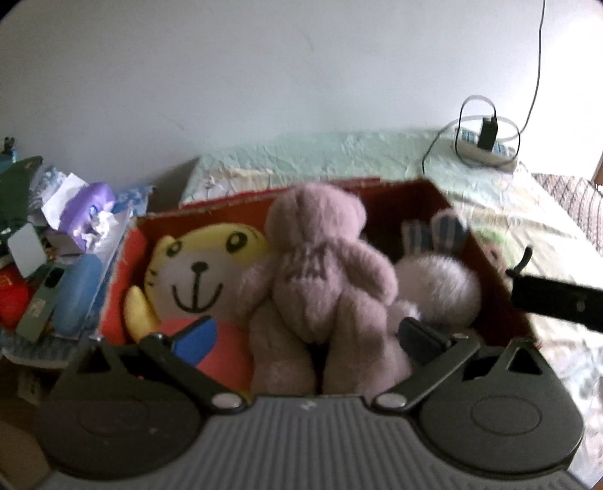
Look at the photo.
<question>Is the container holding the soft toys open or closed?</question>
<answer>Open</answer>
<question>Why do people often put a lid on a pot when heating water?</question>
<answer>A lid traps heat and steam, so the water boils faster.</answer>
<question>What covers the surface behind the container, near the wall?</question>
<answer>A light patterned cloth</answer>
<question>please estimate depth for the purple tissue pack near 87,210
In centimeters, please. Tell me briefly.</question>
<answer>Depth: 39.7cm.</answer>
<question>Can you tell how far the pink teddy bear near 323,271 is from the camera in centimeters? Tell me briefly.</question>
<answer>Its depth is about 15.7cm.</answer>
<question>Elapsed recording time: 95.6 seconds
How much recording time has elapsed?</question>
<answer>The elapsed recording time is 95.6 seconds.</answer>
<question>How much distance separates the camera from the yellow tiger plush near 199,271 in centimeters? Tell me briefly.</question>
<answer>Somewhere near 18.2cm.</answer>
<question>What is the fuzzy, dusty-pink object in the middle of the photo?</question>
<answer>A stuffed toy</answer>
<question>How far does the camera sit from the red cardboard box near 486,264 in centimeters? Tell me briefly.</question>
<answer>Approximately 18.2cm.</answer>
